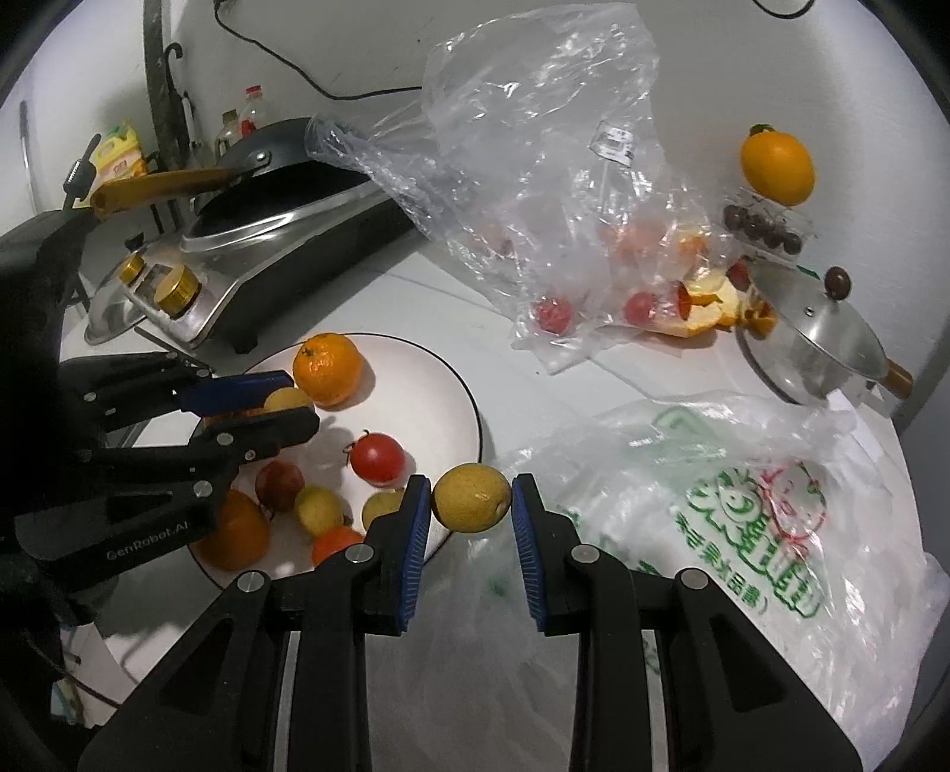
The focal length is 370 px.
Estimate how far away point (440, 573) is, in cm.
15.5
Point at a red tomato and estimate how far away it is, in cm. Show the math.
Position in the image: (377, 459)
Edge pixels: (358, 440), (397, 479)
Span in pixels = sqrt((397 - 358)^2 + (479 - 440)^2) = 55 px
True span: about 2.7 cm
Distance from the camera = focal length * true span / span in pixels = 370 * 2.7 / 55 = 18.2 cm
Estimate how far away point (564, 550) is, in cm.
8.0
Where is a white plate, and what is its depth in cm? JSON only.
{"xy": [410, 398], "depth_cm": 22.0}
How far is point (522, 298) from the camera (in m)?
0.278
